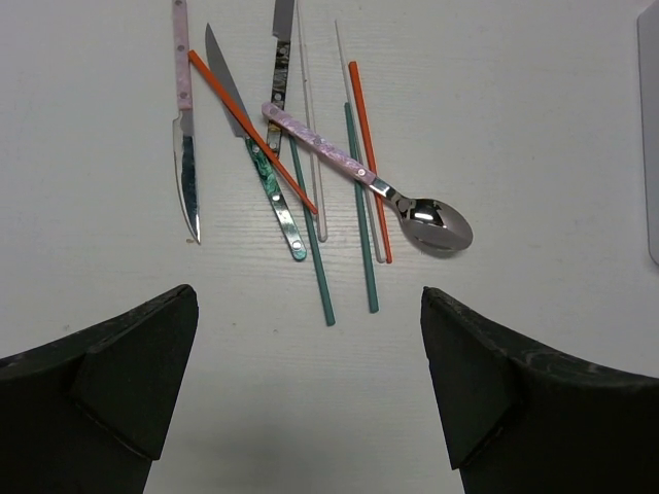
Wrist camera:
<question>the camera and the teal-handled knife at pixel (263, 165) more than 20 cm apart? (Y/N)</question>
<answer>Y</answer>
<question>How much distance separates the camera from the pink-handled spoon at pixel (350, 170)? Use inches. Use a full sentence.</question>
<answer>The pink-handled spoon at pixel (350, 170) has a depth from the camera of 14 in.</answer>
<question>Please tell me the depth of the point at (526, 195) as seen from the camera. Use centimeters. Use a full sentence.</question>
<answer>Along the camera's viewing axis, the point at (526, 195) is 36 cm out.</answer>
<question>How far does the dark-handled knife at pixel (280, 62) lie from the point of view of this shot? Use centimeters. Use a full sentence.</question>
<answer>The dark-handled knife at pixel (280, 62) sits 36 cm from the camera.</answer>
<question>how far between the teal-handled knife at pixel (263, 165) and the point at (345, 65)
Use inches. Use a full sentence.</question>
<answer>In the real scene, the teal-handled knife at pixel (263, 165) and the point at (345, 65) are separated by 5 in, point to point.</answer>
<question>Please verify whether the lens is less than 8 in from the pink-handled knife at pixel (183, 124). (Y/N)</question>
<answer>N</answer>
